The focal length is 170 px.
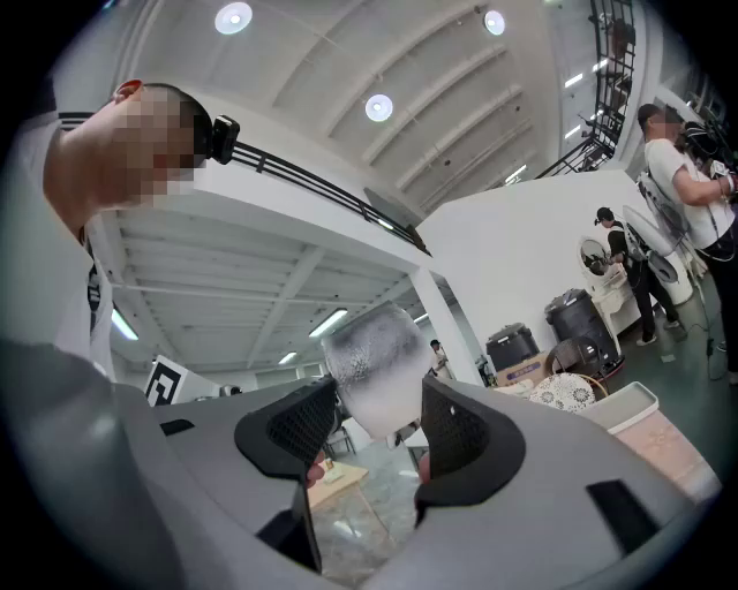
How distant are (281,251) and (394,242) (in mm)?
1336

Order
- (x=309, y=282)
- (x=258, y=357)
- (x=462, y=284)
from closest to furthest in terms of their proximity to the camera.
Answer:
(x=309, y=282) → (x=462, y=284) → (x=258, y=357)

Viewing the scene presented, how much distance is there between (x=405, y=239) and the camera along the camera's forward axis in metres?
3.38

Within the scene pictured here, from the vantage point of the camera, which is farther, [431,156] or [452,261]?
[431,156]

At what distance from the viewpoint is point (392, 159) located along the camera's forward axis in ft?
14.75

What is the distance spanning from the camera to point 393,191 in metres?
4.43

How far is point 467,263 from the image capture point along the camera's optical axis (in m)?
2.79

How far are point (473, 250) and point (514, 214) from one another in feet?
3.07

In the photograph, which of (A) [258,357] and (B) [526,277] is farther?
(A) [258,357]

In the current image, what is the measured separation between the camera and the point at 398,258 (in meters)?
2.00

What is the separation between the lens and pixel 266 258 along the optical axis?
65.47 inches

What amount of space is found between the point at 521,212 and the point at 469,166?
4267 mm

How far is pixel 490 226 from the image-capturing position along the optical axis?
8.318 ft

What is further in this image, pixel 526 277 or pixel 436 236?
pixel 436 236

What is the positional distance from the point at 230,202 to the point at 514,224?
11.508ft

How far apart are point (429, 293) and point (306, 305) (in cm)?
194.1

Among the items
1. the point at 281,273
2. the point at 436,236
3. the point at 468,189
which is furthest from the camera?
the point at 468,189

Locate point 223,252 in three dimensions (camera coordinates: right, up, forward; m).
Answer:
(-1.483, 0.399, 1.360)

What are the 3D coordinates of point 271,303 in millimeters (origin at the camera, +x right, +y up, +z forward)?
(-1538, -148, 2364)

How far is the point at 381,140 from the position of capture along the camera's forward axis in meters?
3.80

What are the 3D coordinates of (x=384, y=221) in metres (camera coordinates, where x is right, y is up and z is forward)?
(0.177, 1.335, 3.085)

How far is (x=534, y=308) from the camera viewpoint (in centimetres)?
201.7

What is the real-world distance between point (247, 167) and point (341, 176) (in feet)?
7.41
